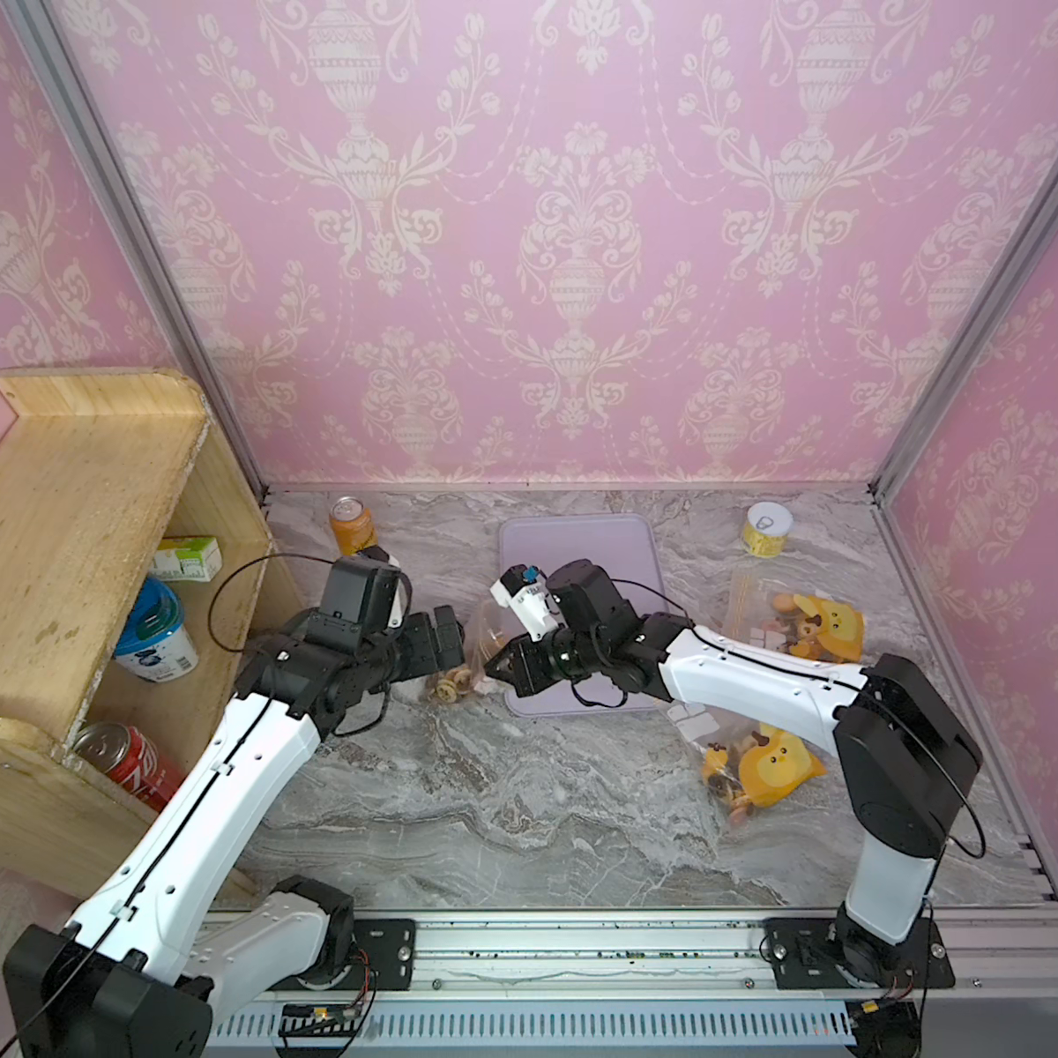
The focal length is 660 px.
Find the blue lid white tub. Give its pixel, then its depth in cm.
(153, 646), 68.3 cm
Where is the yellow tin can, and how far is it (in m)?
(766, 527), 1.094 m
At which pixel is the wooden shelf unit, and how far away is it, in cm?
(107, 561), 58.2 cm
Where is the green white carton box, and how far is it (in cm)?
(176, 557), 79.3 cm
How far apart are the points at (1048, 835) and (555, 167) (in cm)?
109.4
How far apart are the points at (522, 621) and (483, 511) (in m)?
0.457
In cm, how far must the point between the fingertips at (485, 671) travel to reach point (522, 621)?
10.7
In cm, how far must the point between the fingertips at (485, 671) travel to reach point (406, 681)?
16.3
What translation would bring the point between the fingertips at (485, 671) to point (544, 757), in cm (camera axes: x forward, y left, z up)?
7.5, -7.6, -13.4
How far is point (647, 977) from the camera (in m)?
0.742
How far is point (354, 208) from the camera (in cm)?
87.7
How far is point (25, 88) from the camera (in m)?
0.716
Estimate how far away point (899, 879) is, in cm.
56.6
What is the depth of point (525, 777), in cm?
89.3
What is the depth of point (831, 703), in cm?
50.3
